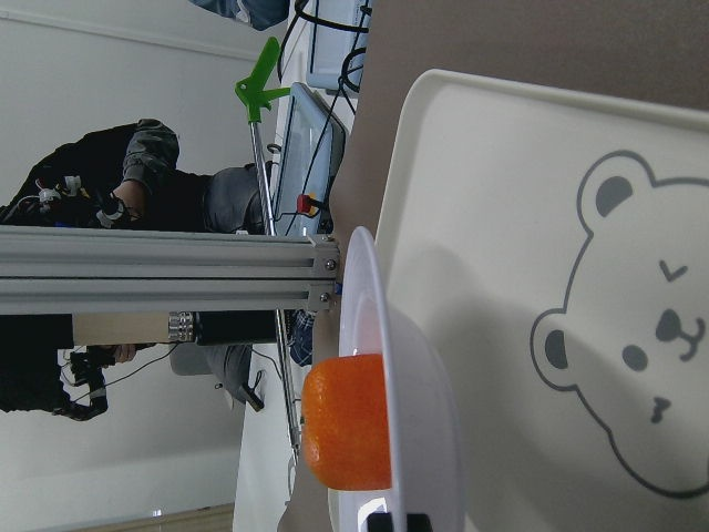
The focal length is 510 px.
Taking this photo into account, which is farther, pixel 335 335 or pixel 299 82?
pixel 299 82

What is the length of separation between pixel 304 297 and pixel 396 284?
0.137m

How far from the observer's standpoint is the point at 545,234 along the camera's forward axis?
23.4 cm

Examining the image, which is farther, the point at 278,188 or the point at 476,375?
the point at 278,188

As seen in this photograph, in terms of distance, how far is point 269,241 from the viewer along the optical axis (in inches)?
17.91

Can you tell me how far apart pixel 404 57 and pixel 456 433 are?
0.917 feet

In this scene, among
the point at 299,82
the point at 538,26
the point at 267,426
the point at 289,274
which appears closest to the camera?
the point at 538,26

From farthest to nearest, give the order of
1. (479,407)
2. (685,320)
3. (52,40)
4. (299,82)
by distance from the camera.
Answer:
(52,40) > (299,82) > (479,407) > (685,320)

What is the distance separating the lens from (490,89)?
0.272 meters

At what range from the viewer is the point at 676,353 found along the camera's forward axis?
17.5 centimetres

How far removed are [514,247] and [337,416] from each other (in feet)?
0.391

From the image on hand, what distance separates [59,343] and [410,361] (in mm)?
1109

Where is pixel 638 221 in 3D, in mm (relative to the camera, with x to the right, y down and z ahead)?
(105, -16, 190)

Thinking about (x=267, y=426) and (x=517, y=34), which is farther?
(x=267, y=426)

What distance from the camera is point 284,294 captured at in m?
0.467

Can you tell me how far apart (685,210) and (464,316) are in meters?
0.135

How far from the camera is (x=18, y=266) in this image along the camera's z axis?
375 mm

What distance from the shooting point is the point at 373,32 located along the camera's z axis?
415 mm

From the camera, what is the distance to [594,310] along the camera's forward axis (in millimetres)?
207

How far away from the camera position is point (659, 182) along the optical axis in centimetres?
18.3

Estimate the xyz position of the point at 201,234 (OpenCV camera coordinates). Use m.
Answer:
(-0.132, -0.026, 0.438)

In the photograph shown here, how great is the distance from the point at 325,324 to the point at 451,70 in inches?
10.68

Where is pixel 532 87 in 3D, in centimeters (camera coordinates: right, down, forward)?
(8.1, -8.2, 23.6)
